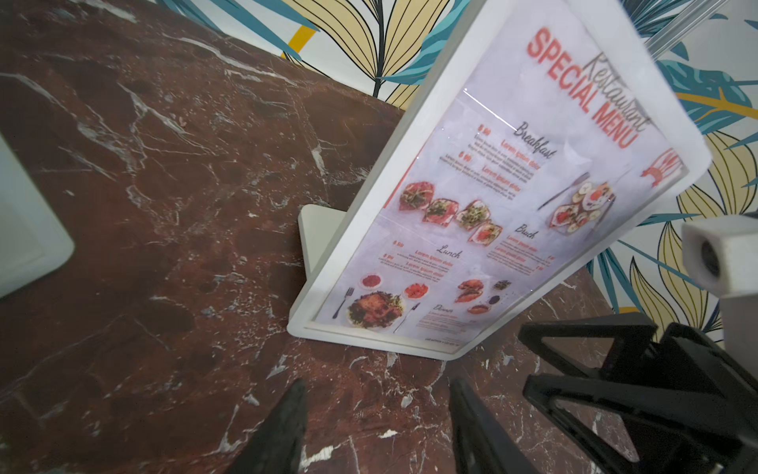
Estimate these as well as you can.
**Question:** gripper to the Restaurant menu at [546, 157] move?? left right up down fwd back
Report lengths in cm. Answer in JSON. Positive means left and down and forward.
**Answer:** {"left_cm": -8.4, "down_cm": -6.1, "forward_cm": 7.3}

